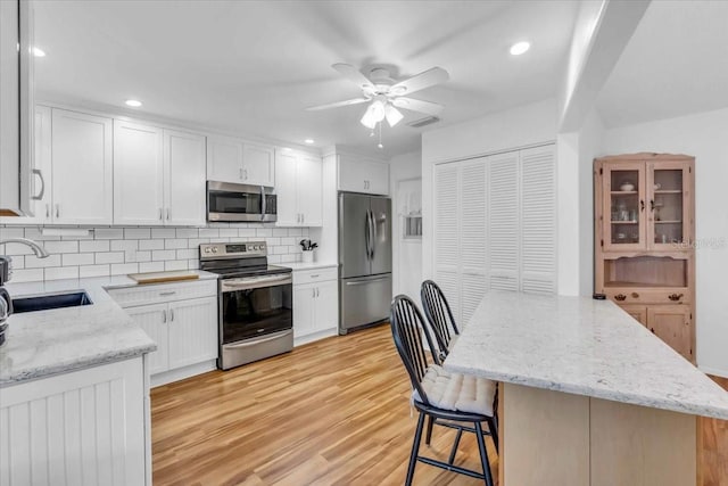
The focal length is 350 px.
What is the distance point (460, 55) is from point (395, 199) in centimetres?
300

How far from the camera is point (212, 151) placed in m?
3.61

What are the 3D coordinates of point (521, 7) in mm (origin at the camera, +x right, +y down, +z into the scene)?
(772, -1154, 1717)

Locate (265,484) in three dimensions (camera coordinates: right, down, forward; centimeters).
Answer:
(-52, 127, 184)

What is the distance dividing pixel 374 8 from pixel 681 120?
3.34m

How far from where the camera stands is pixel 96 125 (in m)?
2.96

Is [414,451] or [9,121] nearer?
[9,121]

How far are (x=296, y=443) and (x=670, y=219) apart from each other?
3.76 m

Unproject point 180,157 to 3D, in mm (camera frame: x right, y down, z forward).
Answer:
(-1792, -832, 3416)

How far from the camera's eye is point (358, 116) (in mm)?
3314

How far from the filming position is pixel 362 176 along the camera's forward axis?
477 cm

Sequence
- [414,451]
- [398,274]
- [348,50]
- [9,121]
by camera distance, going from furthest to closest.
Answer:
1. [398,274]
2. [348,50]
3. [414,451]
4. [9,121]

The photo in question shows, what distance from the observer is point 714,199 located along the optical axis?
3.18 metres

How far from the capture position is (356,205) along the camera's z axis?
4594 mm

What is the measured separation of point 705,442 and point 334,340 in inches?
128

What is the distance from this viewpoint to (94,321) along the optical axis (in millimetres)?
1496

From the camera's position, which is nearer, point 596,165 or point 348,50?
point 348,50

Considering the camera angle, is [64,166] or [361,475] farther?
[64,166]

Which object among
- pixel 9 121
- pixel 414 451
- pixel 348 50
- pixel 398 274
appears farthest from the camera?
pixel 398 274

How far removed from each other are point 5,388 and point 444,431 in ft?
7.21

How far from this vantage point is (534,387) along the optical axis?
1290mm

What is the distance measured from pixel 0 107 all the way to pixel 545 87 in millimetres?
3019

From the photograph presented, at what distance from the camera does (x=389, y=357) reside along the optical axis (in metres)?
3.63
